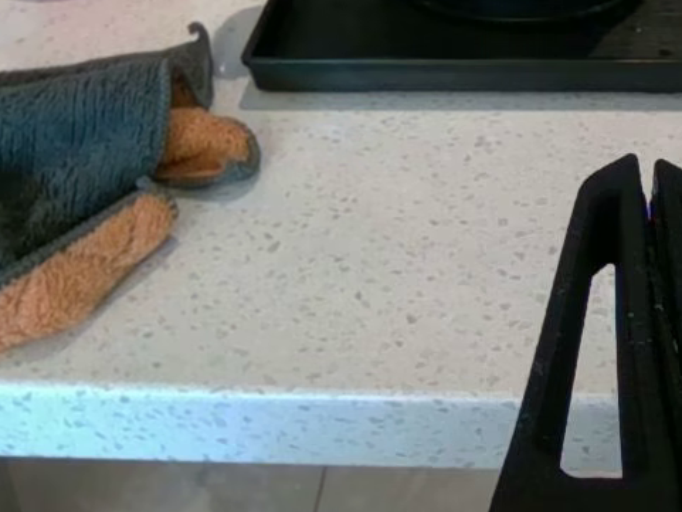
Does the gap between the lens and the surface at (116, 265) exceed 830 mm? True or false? false
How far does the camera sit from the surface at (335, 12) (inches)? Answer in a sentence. The surface at (335, 12) has a depth from the camera of 18 in.
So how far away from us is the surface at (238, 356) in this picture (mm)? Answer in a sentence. Looking through the camera, the surface at (238, 356) is about 319 mm away.
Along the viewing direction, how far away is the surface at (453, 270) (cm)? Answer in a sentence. In this image, the depth of the surface at (453, 270) is roughly 33 cm.
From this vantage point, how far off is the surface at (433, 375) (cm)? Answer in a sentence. The camera is separated from the surface at (433, 375) by 30 cm.
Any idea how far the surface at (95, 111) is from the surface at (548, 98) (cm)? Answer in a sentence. The actual distance between the surface at (95, 111) and the surface at (548, 98) is close to 18 cm.
